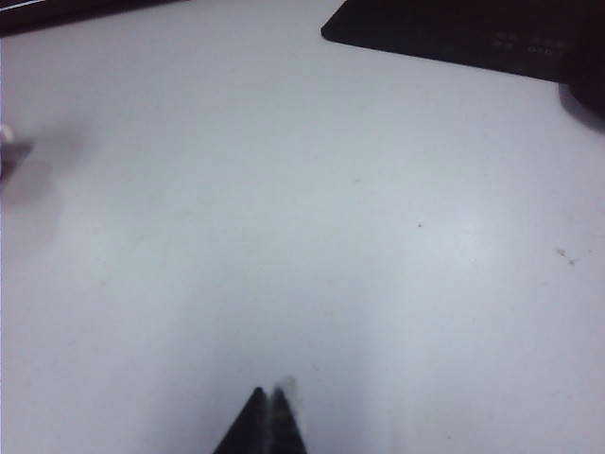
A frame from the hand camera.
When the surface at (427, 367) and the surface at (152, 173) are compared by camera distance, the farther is the surface at (152, 173).
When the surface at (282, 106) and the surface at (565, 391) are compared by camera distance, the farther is the surface at (282, 106).
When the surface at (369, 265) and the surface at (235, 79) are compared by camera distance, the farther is the surface at (235, 79).
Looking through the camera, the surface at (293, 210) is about 18.7 cm away.
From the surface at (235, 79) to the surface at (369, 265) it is 14.1 cm.
